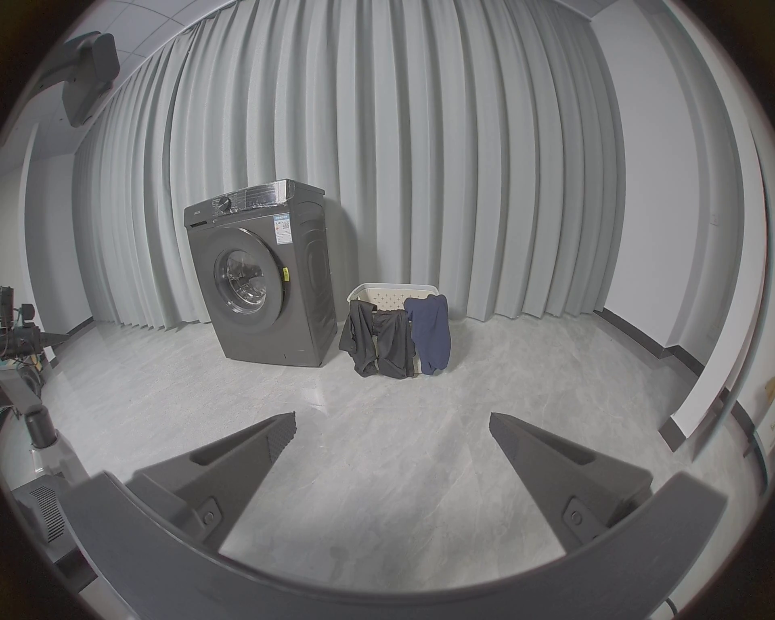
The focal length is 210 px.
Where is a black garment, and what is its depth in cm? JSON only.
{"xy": [391, 328], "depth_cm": 81.7}
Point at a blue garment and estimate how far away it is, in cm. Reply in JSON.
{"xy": [429, 315], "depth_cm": 78.9}
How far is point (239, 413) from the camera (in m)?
0.708
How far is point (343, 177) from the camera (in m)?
1.068
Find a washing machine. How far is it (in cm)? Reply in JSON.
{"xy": [259, 248], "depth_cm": 70.6}
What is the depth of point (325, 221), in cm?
111.3
